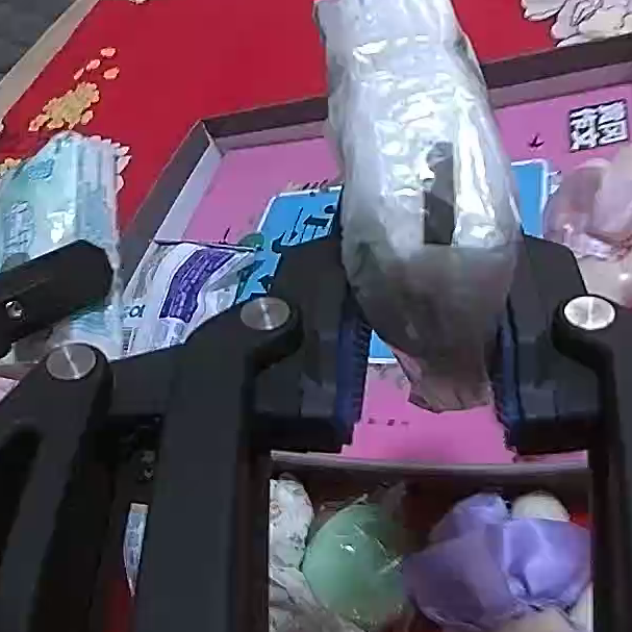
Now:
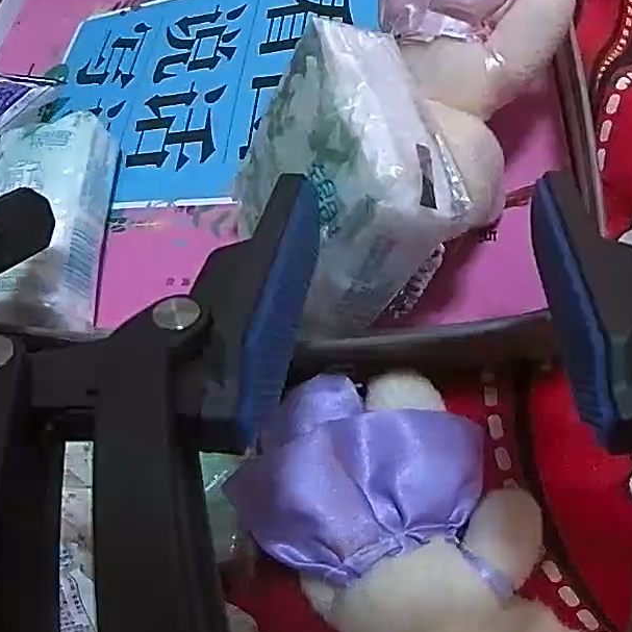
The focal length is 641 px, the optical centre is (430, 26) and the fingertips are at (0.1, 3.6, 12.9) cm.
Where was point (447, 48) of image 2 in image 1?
[592, 264]
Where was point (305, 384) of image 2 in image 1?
[466, 500]
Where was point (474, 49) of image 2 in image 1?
[612, 266]
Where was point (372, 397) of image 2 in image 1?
[516, 510]
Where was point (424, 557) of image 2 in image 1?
[540, 622]
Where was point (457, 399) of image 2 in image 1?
[578, 514]
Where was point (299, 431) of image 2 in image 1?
[460, 531]
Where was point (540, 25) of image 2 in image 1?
out of view
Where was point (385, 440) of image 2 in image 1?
[522, 539]
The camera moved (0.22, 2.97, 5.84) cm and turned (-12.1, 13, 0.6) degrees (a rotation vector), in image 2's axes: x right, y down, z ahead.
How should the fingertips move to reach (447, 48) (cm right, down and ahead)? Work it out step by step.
In image 1: (592, 264)
Lens distortion: too large to triangulate
Depth by eye ≈ 16.8 cm
Right of the camera = (x − centre x) × depth ÷ focal length = (447 − 430) × 16.8 ÷ 641 = 0.4 cm
Down from the camera = (y − centre y) × depth ÷ focal length = (48 − 26) × 16.8 ÷ 641 = 0.6 cm
From the fingertips = (right, down, depth) − fingertips = (0.4, 0.6, 16.8) − (0.1, 3.6, 12.9) = (0.3, -3.0, 3.9) cm
If I closed now, would that point be between the fingertips? no
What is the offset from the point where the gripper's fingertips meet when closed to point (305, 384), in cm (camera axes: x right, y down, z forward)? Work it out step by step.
In image 1: (466, 500)
Lens distortion: too large to triangulate
Depth by eye ≈ 13.6 cm
Right of the camera ≈ -3.0 cm
Down from the camera ≈ 8.7 cm
From the fingertips = (right, down, depth) − fingertips = (-3.0, 8.7, 13.6) − (0.1, 3.6, 12.9) = (-3.1, 5.1, 0.7) cm
If I closed now, would that point be between the fingertips? no
